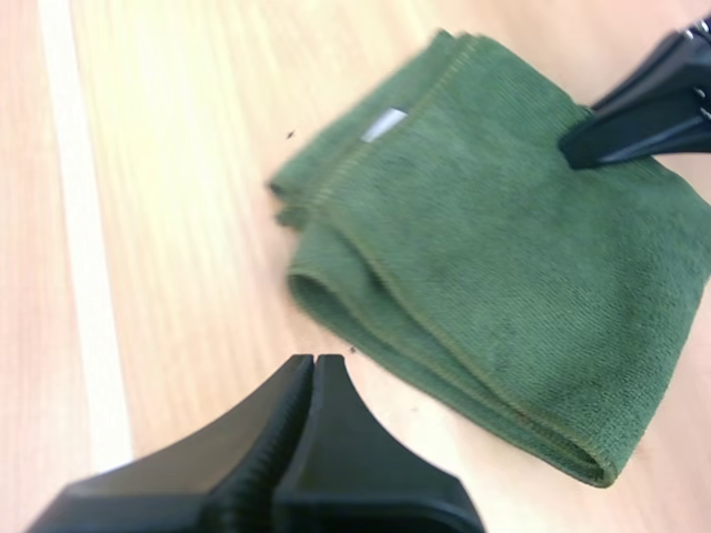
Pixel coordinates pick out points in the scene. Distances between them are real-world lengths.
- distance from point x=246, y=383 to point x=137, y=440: 4.8 cm
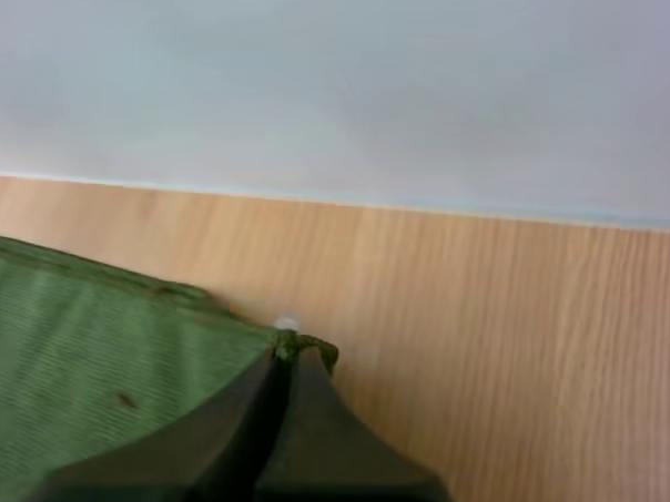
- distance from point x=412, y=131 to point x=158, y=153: 13.0 cm
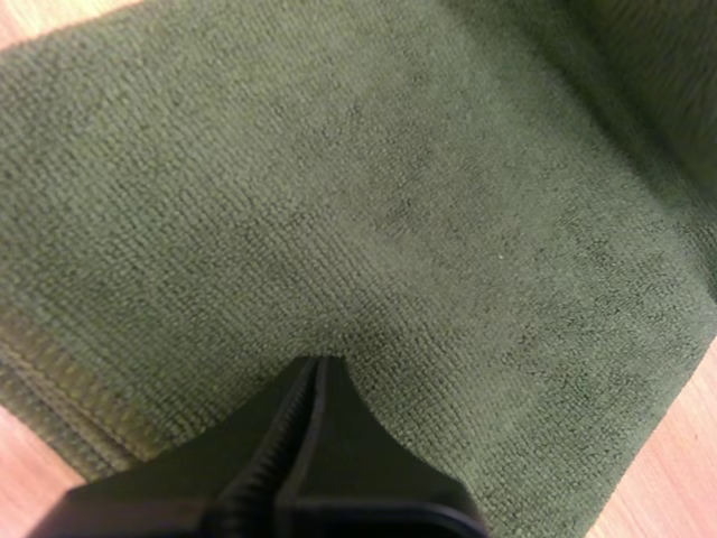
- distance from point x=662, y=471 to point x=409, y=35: 19.7 cm
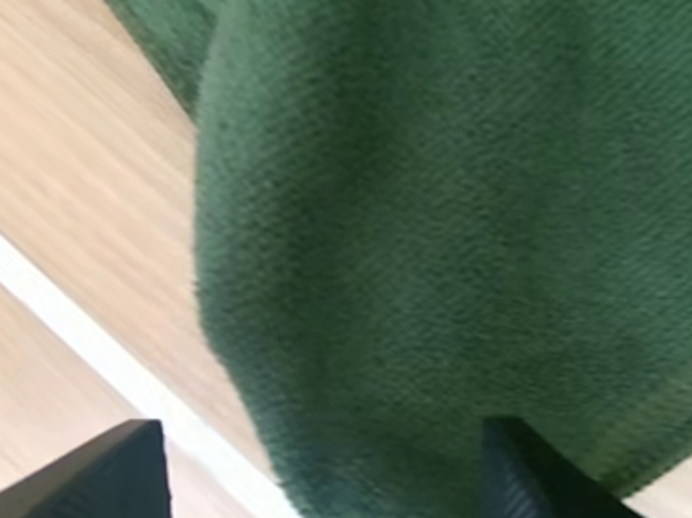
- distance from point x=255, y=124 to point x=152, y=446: 6.6 cm
